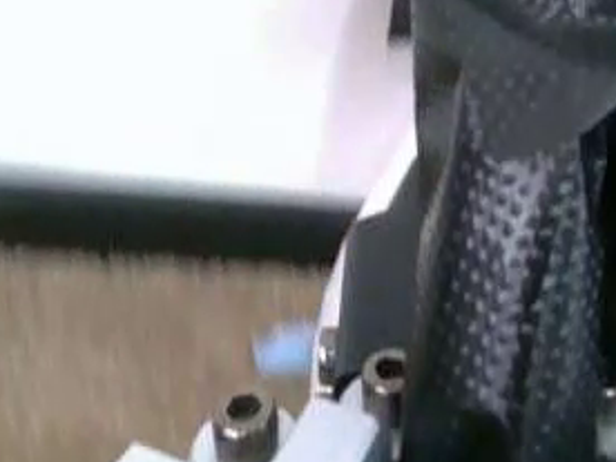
Taking depth into account, point x=121, y=1 and point x=509, y=398 are 34.6 cm apart.
Point x=36, y=137 is at a depth of 43.9 cm.
Point x=70, y=99 is at a depth of 42.5 cm.
Point x=509, y=398 is at a depth of 8.2 cm.
Comparing how far point x=121, y=1 and point x=219, y=197 are from the camera, the farther is point x=219, y=197.
